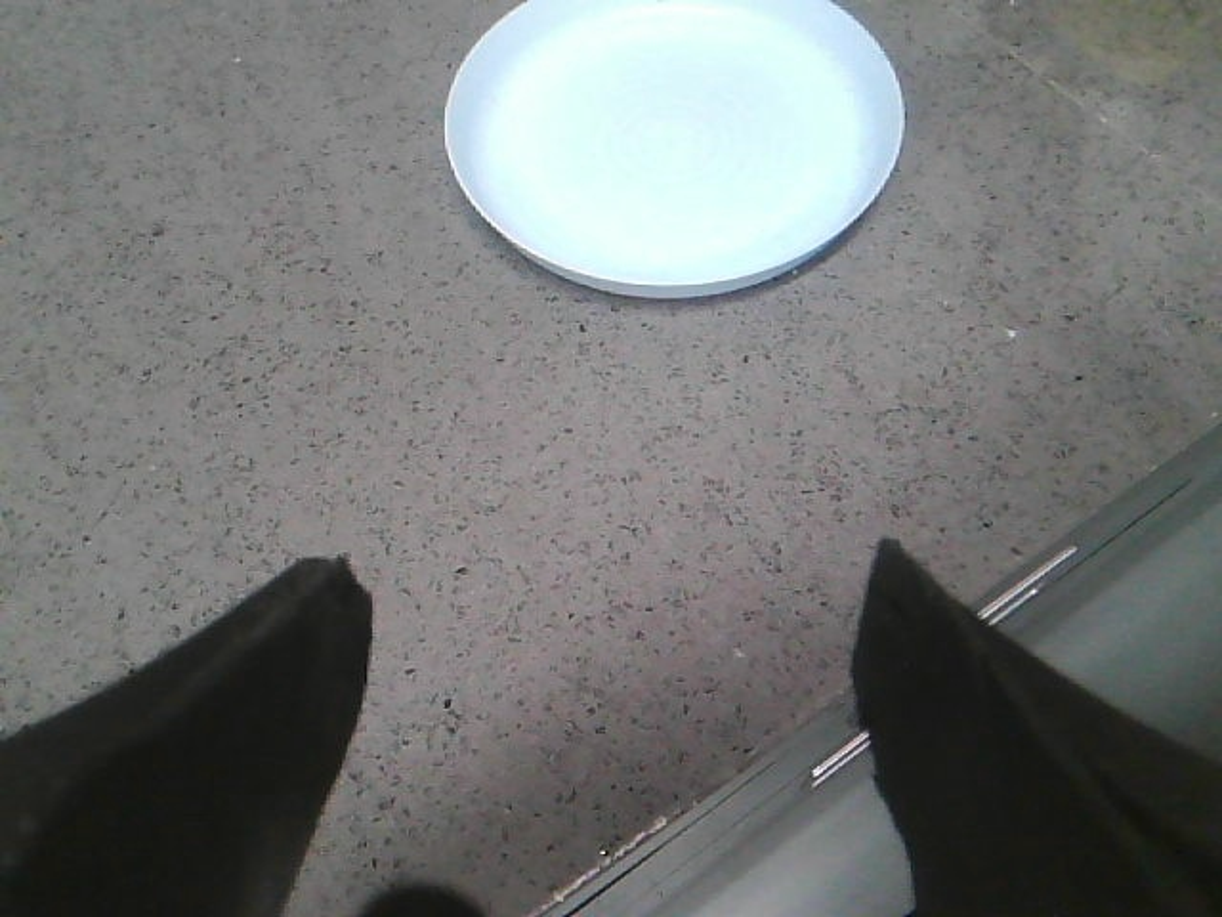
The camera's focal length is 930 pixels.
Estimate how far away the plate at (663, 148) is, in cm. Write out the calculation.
Real size ≈ 17.8 cm
Edge pixels: (447, 149), (898, 149)
Size in pixels = 898 − 447 = 451 px
Distance from the camera = focal length × real size / size in pixels = 930 × 17.8 / 451 = 36.7 cm
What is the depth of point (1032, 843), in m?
0.078
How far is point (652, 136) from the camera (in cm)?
39.4
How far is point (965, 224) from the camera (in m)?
0.367
